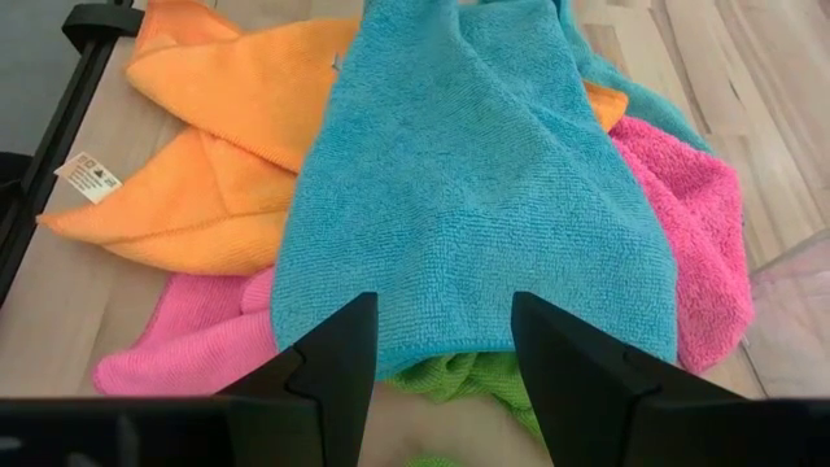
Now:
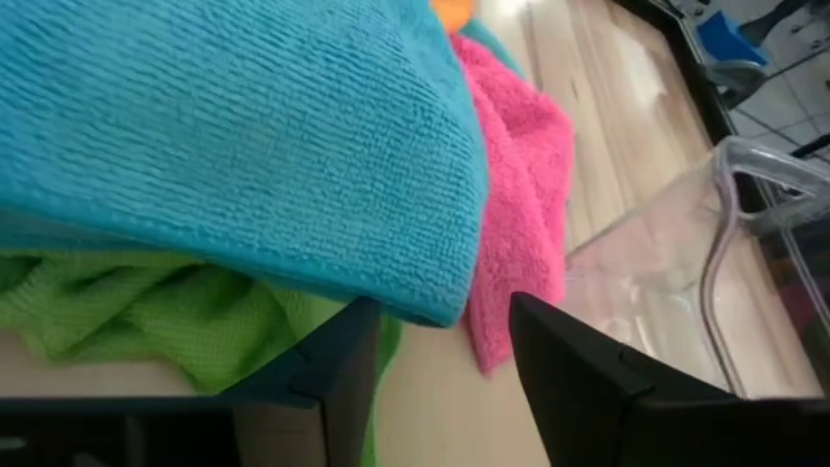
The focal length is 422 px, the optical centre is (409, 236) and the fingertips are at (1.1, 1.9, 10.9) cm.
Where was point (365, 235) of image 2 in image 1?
[609, 326]
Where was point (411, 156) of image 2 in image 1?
[626, 273]
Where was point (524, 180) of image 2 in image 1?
[700, 236]
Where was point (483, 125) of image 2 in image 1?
[657, 202]
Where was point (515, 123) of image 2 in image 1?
[682, 180]
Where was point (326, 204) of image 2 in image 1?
[582, 311]
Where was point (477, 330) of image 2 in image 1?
[680, 346]
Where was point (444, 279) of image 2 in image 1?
[661, 346]
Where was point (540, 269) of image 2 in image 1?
[727, 300]
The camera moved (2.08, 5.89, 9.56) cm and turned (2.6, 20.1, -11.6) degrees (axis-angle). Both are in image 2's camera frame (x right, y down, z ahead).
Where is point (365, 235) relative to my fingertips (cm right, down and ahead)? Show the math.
Same point in image 1: (609, 326)
Lens distortion: small
With the camera's turn undone = (609, 326) rotated by (-2.6, -20.1, 11.6) degrees = (428, 359)
Shift in y = 359 - 235 = 124 px
Pixels from centre = 359 - 236 = 123 px
Depth = (focal length · move down - pixels from centre · move ahead) / shift = (422 · 5.89 - 123 · 9.56) / 124 = (2485.58 - 1175.88) / 124 = 1309.7 / 124 = 10.6 cm
Right of the camera = (x - centre x) · depth / focal length = (365 - 409) · 10.6 / 422 = -1.1 cm
Down from the camera = (y - centre y) · depth / focal length = (235 - 236) · 10.6 / 422 = 0.0 cm
Offset = (right, down, depth) - fingertips = (-1.1, 0.0, 10.6) - (1.1, 1.9, 10.9) = (-2.2, -1.9, -0.3) cm
Is that point where the fingertips would close? no
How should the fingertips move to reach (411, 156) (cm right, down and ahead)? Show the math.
Same point in image 1: (626, 273)
Lens distortion: small
With the camera's turn undone = (626, 273) rotated by (-2.6, -20.1, 11.6) degrees = (451, 312)
Shift in y = 312 - 156 = 156 px
Pixels from centre = 312 - 236 = 76 px
Depth = (focal length · move down - pixels from centre · move ahead) / shift = (422 · 5.89 - 76 · 9.56) / 156 = (2485.58 - 726.56) / 156 = 1759.02 / 156 = 11.3 cm
Right of the camera = (x - centre x) · depth / focal length = (411 - 409) · 11.3 / 422 = 0.1 cm
Down from the camera = (y - centre y) · depth / focal length = (156 - 236) · 11.3 / 422 = -2.1 cm
Offset = (right, down, depth) - fingertips = (0.1, -2.1, 11.3) - (1.1, 1.9, 10.9) = (-1.0, -4.0, 0.4) cm
Is that point where the fingertips would close? no
